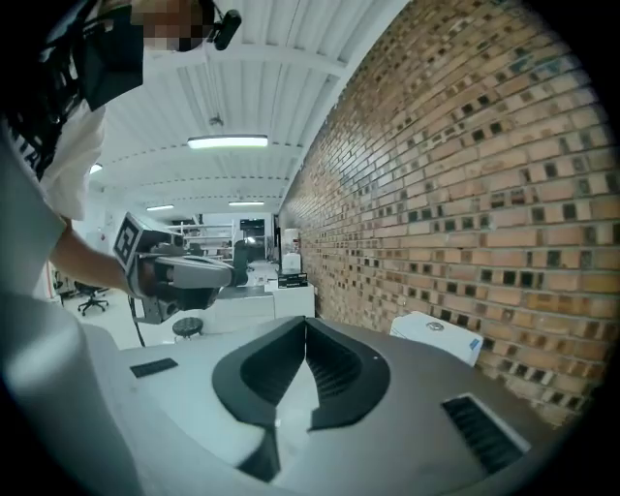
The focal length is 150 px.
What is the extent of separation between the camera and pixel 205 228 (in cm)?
475.2

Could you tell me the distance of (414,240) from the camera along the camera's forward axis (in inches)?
23.66

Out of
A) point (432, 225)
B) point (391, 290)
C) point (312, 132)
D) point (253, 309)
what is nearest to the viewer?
point (432, 225)

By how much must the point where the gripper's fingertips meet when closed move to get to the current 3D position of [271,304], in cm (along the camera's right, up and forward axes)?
(-37.2, -64.1, 150.3)

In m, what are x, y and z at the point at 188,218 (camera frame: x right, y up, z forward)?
(-4.590, 1.067, 4.847)

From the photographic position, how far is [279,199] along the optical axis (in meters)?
5.296

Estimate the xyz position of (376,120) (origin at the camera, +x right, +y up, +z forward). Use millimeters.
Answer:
(469, 812, 717)

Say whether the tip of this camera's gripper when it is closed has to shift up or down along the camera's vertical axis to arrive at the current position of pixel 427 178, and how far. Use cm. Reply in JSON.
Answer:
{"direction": "up", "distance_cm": 34.8}

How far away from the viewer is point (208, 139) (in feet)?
5.073

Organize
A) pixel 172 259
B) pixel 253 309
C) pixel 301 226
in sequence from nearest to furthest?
pixel 172 259 < pixel 253 309 < pixel 301 226

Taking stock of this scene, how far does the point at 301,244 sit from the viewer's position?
259.5 cm

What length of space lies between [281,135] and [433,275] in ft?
9.442

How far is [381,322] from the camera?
797mm

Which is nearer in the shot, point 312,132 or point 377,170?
point 377,170

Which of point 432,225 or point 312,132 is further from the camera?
point 312,132

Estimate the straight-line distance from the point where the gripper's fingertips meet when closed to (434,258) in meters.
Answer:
0.688

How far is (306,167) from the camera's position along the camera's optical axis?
2156 millimetres

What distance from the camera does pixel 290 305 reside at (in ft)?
5.512

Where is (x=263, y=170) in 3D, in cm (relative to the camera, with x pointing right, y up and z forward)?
(-103.7, 192.0, 345.3)

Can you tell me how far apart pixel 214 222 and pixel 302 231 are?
4.227m

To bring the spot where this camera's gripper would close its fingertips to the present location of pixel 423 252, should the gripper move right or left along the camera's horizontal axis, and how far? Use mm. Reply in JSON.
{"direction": "right", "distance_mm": 549}

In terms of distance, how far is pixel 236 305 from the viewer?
1483mm

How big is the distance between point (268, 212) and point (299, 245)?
3.356 meters

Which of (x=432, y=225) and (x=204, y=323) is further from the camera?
(x=204, y=323)

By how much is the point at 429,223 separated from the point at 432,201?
3.68 inches

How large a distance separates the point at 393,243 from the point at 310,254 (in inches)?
57.40

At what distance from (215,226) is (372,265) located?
543.9cm
